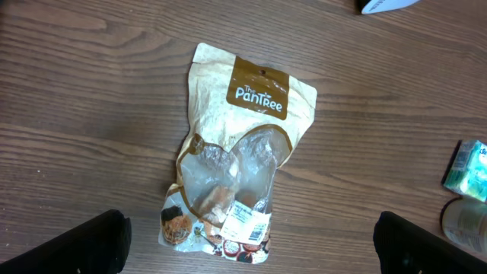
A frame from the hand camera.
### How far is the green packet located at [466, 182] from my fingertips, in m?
About 0.396 m.

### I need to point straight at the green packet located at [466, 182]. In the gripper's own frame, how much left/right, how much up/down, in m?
You'd move 0.309 m to the right and 0.134 m down.

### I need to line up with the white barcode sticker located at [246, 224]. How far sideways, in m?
Best guess: 0.003 m to the right.

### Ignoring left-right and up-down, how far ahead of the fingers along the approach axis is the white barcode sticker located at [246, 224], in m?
I'd say 0.127 m.

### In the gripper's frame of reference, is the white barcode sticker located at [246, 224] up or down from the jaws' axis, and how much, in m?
Move the gripper 0.129 m down.

